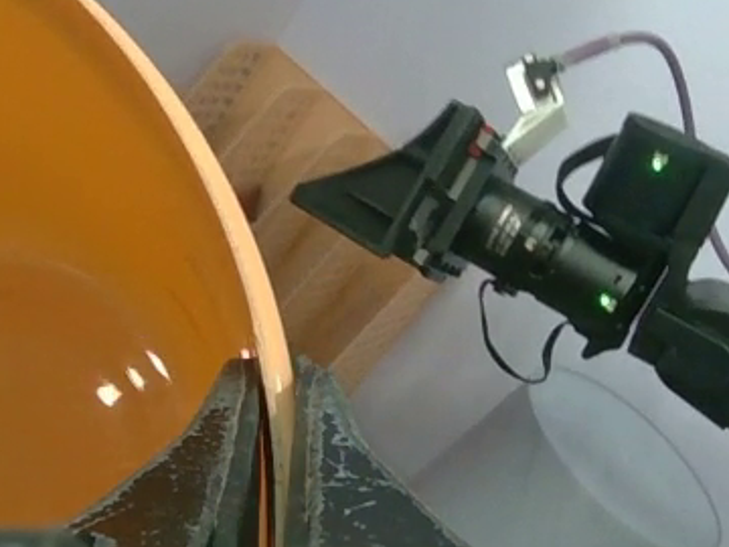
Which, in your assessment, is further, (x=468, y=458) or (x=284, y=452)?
(x=468, y=458)

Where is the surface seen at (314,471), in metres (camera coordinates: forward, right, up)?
(0.095, -0.006, -0.022)

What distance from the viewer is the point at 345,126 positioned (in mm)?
962

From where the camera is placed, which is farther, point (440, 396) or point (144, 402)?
point (440, 396)

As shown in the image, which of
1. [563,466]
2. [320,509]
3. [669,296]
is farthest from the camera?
[563,466]

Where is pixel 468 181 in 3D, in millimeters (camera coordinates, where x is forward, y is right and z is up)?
(533, 62, 56)

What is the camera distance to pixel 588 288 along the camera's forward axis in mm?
520

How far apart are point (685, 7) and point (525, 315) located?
0.330m

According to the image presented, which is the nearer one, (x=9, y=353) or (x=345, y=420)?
(x=345, y=420)

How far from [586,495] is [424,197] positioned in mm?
270

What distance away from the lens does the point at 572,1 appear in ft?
2.803

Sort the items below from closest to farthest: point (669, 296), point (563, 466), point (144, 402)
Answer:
point (144, 402) → point (669, 296) → point (563, 466)

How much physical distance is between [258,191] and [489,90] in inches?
10.79

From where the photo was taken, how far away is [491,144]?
1.744ft

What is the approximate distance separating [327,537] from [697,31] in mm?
832

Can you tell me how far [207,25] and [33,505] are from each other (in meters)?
0.764

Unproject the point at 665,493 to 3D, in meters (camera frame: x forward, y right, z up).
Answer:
(0.713, 0.241, -0.177)

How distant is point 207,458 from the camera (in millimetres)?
99

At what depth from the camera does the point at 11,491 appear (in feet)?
0.648

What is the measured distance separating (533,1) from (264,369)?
0.817 m

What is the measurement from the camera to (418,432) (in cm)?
99.2

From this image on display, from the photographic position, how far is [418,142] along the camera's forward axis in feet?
1.717

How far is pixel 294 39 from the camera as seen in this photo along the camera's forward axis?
99.1cm
